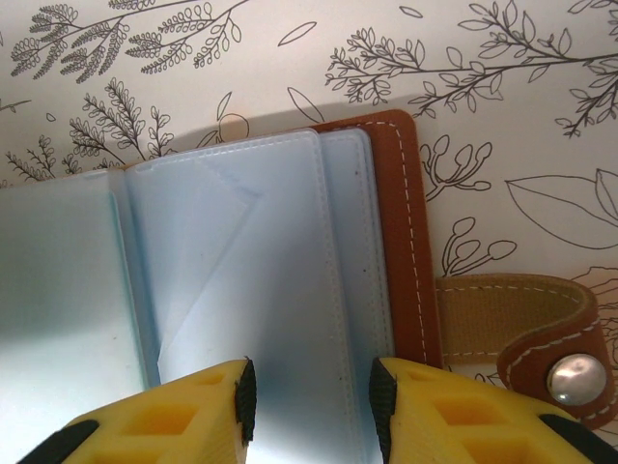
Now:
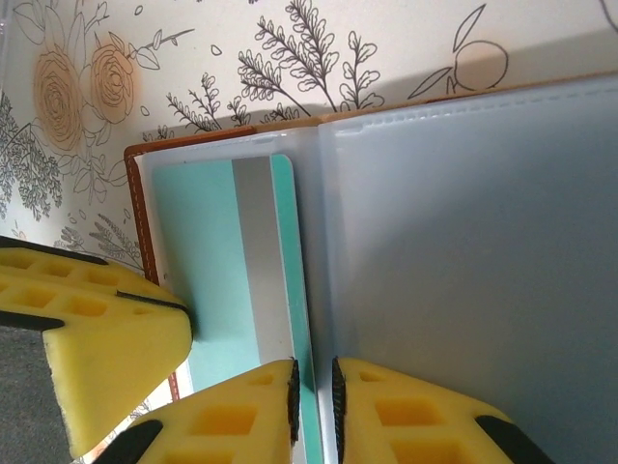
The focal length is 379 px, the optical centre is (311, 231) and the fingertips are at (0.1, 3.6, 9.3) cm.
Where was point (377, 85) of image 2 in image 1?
[172, 143]
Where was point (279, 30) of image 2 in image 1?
[101, 103]
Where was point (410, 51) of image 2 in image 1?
[192, 120]
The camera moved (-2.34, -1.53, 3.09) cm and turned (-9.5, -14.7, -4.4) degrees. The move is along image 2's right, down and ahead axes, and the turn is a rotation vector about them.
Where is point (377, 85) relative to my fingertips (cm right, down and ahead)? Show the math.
Match in image 1: (172, 143)
Lens distortion: small
Corrected for the turn = (172, 143) rotated by (9.5, 14.7, 4.4) degrees = (280, 74)
Parallax in x = 280 − 377 = -97 px
Pixels from centre = 280 − 311 = -31 px
Depth = (focal length × move right − pixels from centre × move ahead) ÷ parallax = (379 × (-2.34) − (-31) × 3.09) ÷ (-97) = (-886.86 − (-95.79)) ÷ (-97) = -791.07 ÷ (-97) = 8.2 cm
Right of the camera = (x − centre x) × depth ÷ focal length = (377 − 311) × 8.2 ÷ 379 = 1.4 cm
Down from the camera = (y − centre y) × depth ÷ focal length = (85 − 231) × 8.2 ÷ 379 = -3.2 cm
Offset = (right, down, depth) − fingertips = (1.4, -3.2, 8.2) − (0.1, 3.6, 9.3) = (1.3, -6.8, -1.1) cm
Is that point where the fingertips would close? no
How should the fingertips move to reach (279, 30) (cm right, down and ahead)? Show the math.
Match in image 1: (101, 103)
Lens distortion: small
Corrected for the turn = (101, 103) rotated by (9.5, 14.7, 4.4) degrees = (216, 33)
Parallax in x = 216 − 279 = -63 px
Pixels from centre = 216 − 311 = -95 px
Depth = (focal length × move right − pixels from centre × move ahead) ÷ parallax = (379 × (-2.34) − (-95) × 3.09) ÷ (-63) = (-886.86 − (-293.55)) ÷ (-63) = -593.31 ÷ (-63) = 9.4 cm
Right of the camera = (x − centre x) × depth ÷ focal length = (279 − 311) × 9.4 ÷ 379 = -0.8 cm
Down from the camera = (y − centre y) × depth ÷ focal length = (30 − 231) × 9.4 ÷ 379 = -5.0 cm
Offset = (right, down, depth) − fingertips = (-0.8, -5.0, 9.4) − (0.1, 3.6, 9.3) = (-0.9, -8.6, 0.1) cm
Is that point where the fingertips would close? no
